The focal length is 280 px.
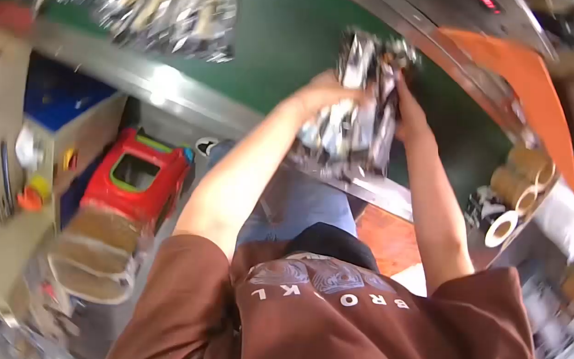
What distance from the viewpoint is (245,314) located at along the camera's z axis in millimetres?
212

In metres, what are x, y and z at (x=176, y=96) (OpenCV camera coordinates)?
(-0.234, -0.171, 0.548)

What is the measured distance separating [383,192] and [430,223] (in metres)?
0.317

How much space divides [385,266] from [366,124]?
60.0cm

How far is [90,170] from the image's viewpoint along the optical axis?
0.899 meters

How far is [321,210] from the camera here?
0.644m

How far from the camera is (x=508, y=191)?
0.629 meters

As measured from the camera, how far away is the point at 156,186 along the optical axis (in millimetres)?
1033

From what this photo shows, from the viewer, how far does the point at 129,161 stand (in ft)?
4.361

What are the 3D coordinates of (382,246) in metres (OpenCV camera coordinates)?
(0.280, 0.200, 0.793)

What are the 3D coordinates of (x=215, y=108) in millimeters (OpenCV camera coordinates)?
(-156, -152, 584)

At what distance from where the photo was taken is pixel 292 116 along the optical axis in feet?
1.277

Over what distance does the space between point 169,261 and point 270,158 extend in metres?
0.195

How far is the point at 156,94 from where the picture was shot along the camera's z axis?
1.761 ft

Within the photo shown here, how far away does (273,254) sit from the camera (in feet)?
1.604

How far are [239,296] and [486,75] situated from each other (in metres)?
0.702
